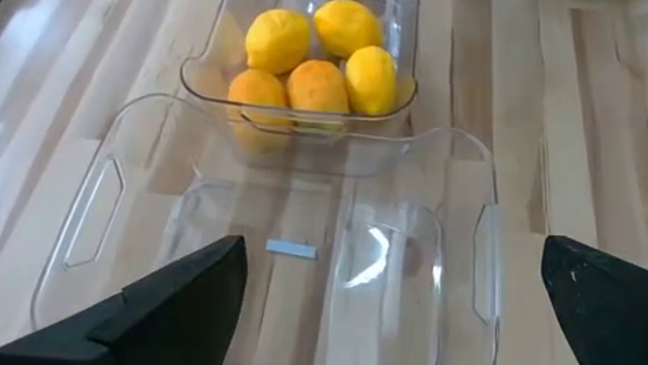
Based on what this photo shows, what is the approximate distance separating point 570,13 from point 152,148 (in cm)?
46.9

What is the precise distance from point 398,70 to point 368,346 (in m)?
0.267

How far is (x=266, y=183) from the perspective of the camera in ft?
1.313

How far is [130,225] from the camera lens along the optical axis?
38.8cm

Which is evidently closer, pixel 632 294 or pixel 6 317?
pixel 632 294

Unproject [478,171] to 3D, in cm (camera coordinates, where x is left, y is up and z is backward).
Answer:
(-14.1, 1.0, -39.7)

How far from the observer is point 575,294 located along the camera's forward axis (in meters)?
0.088

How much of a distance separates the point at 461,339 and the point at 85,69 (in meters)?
0.437

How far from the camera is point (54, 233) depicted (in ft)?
1.272

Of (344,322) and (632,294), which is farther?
(344,322)

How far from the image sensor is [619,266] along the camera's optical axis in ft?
0.267

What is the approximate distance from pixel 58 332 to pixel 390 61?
369 millimetres

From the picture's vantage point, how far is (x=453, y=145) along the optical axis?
1.344 feet

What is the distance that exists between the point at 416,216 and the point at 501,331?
11.3 centimetres

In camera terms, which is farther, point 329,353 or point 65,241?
point 65,241

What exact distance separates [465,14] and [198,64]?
0.294m

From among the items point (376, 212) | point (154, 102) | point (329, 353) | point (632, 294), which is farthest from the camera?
point (154, 102)

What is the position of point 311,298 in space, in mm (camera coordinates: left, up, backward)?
(9, -91, -353)

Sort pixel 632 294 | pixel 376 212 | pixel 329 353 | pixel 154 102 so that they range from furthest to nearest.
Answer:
pixel 154 102 → pixel 376 212 → pixel 329 353 → pixel 632 294

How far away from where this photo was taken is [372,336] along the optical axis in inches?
13.28

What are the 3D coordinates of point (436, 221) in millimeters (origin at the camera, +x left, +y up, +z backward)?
(-97, -33, -377)

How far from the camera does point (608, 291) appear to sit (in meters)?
0.078

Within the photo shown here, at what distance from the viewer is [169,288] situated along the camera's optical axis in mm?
77
